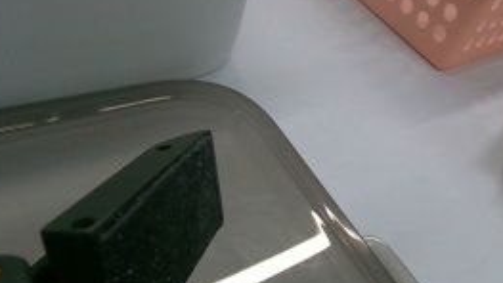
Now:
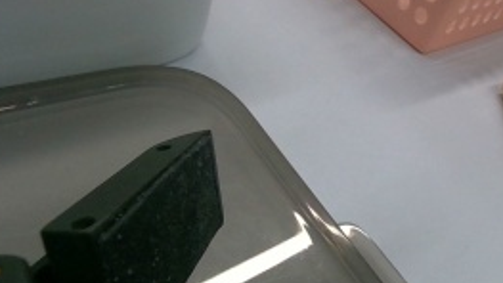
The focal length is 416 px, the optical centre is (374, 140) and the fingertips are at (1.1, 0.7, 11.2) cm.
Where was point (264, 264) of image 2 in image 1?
[281, 265]
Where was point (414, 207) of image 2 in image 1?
[431, 217]
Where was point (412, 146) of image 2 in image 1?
[429, 159]
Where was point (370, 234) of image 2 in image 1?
[389, 244]
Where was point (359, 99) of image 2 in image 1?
[378, 113]
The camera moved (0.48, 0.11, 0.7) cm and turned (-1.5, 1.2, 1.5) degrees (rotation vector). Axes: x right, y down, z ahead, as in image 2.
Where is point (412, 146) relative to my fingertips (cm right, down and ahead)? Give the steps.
Same point in image 1: (429, 159)
Lens distortion: small
Corrected for the turn = (429, 159) rotated by (1.5, -1.2, -1.5) degrees = (420, 147)
Shift in x = 420 - 412 = 8 px, too small to triangulate
Depth by eye ≈ 20.4 cm
Right of the camera = (x - centre x) * depth / focal length = (412 - 374) * 20.4 / 416 = 1.9 cm
Down from the camera = (y - centre y) * depth / focal length = (146 - 140) * 20.4 / 416 = 0.3 cm
Offset = (right, down, depth) - fingertips = (1.9, 0.3, 20.4) - (1.1, 0.7, 11.2) = (0.8, -0.4, 9.2) cm
Between the fingers? no
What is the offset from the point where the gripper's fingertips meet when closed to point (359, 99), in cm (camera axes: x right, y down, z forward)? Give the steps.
Same point in image 1: (378, 113)
Lens distortion: small
Corrected for the turn = (378, 113) rotated by (1.5, -1.2, -1.5) degrees = (368, 102)
Shift in x = 368 - 359 = 9 px, too small to triangulate
Depth by eye ≈ 21.3 cm
Right of the camera = (x - centre x) * depth / focal length = (359 - 374) * 21.3 / 416 = -0.8 cm
Down from the camera = (y - centre y) * depth / focal length = (99 - 140) * 21.3 / 416 = -2.1 cm
Offset = (right, down, depth) - fingertips = (-0.8, -2.1, 21.3) - (1.1, 0.7, 11.2) = (-1.9, -2.8, 10.1) cm
Between the fingers? no
